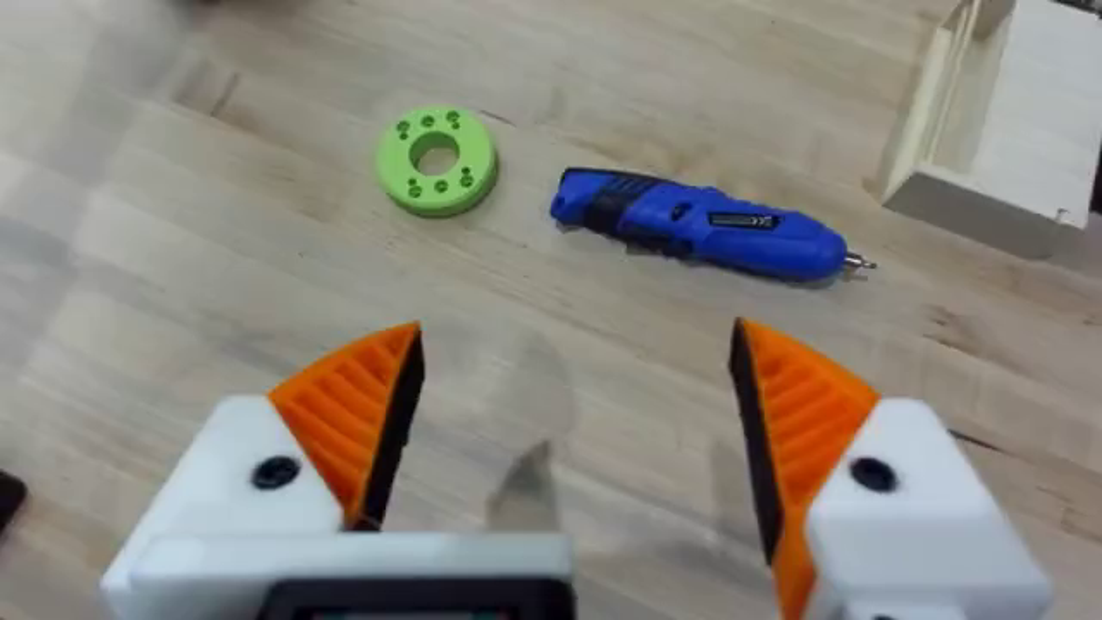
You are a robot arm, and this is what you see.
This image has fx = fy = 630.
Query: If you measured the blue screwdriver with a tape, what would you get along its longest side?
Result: 22.5 cm.
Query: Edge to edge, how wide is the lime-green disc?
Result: 9.0 cm.
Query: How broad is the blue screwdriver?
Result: 4.9 cm.
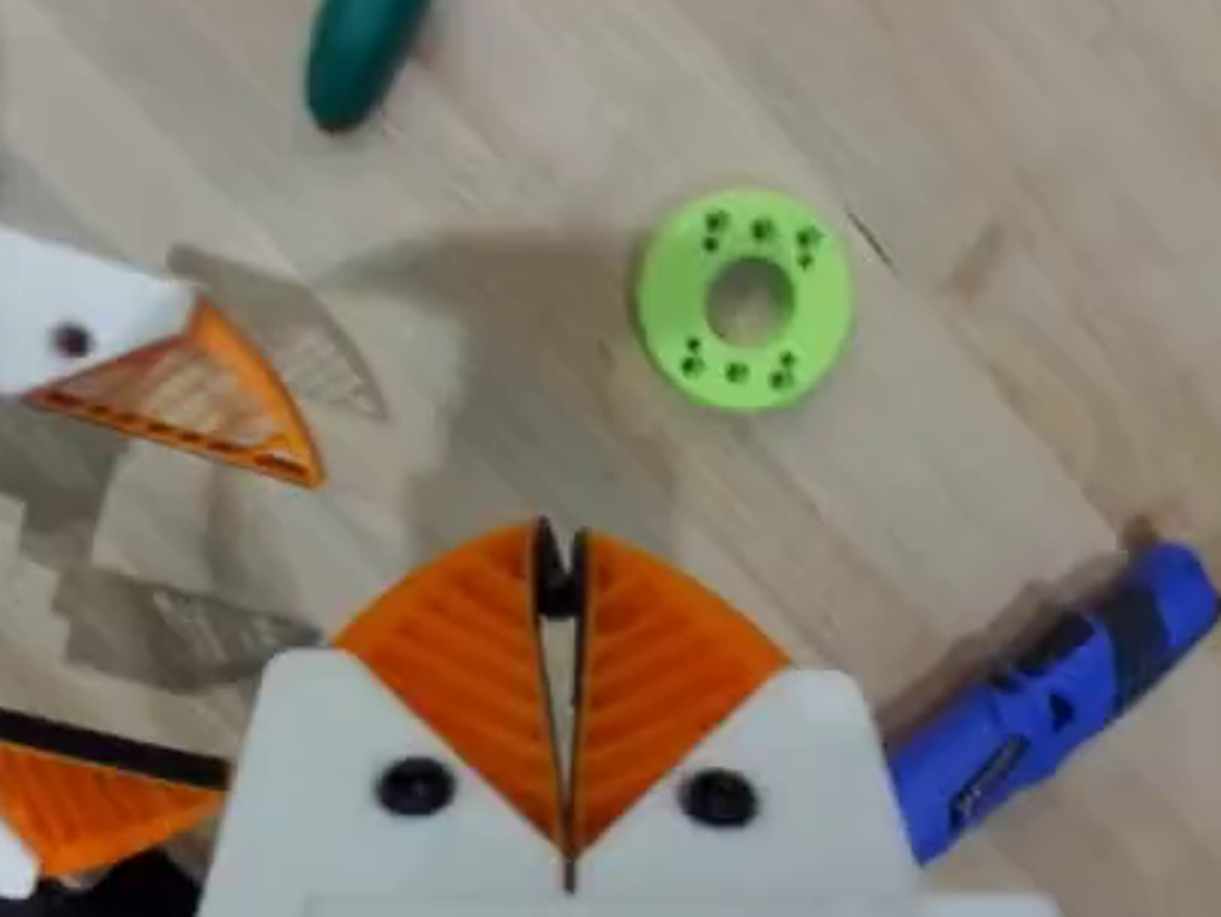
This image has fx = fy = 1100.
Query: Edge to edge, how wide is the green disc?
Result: 8.8 cm.
